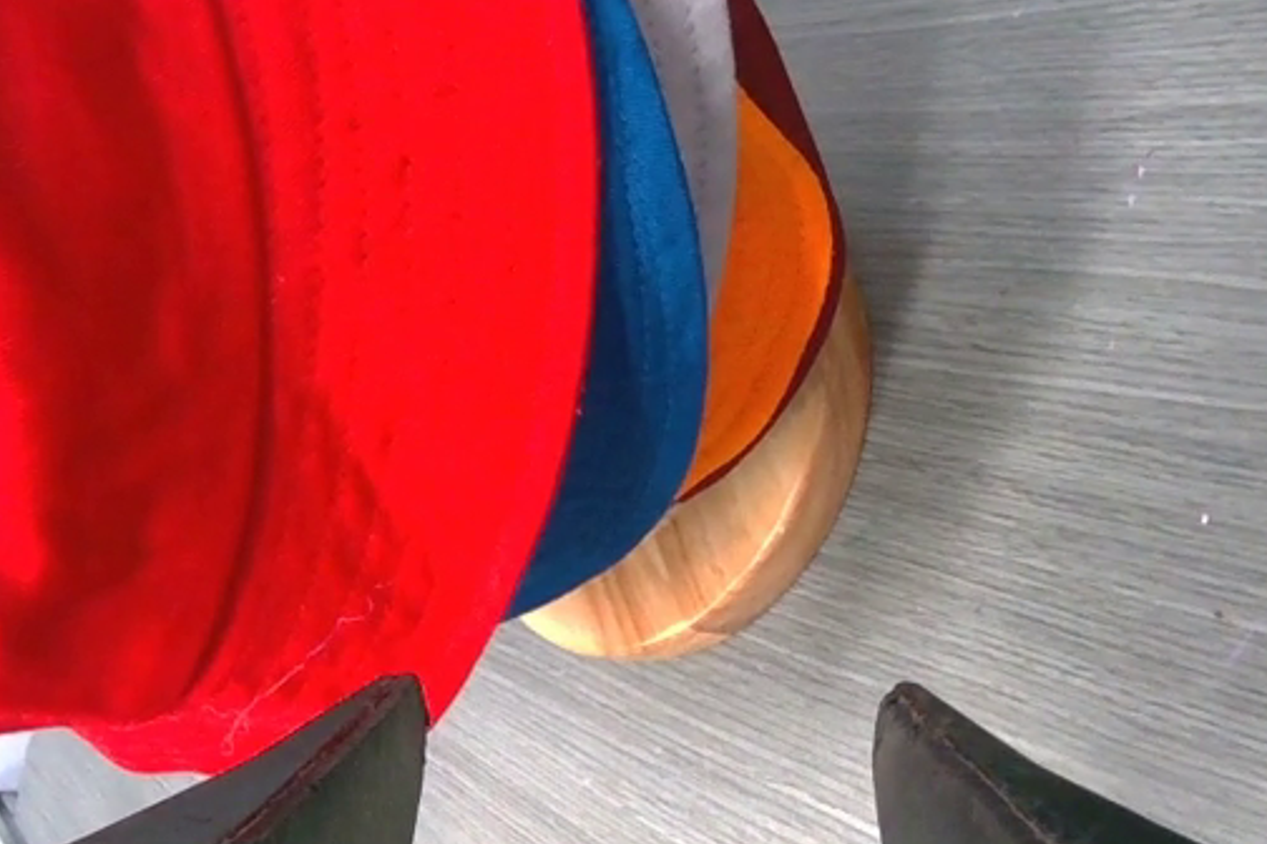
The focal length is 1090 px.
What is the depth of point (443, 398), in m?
0.176
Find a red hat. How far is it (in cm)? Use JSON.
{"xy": [101, 234], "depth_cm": 15.0}
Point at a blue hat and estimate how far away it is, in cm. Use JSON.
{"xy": [642, 395], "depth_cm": 19.1}
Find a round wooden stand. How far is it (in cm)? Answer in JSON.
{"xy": [702, 578], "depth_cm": 29.6}
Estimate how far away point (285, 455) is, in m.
0.176
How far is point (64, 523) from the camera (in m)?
0.158
